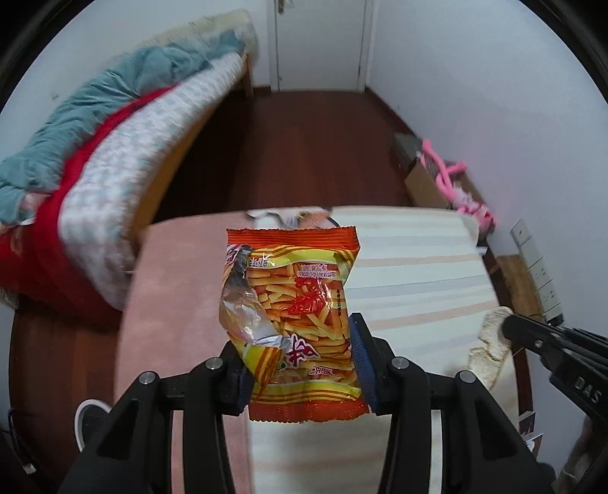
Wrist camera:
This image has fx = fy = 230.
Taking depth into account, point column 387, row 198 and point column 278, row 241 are 1024 mm apart.
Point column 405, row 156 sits 1050 mm from the camera.
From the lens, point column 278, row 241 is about 113 mm away.
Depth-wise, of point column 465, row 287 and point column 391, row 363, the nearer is point column 391, row 363.
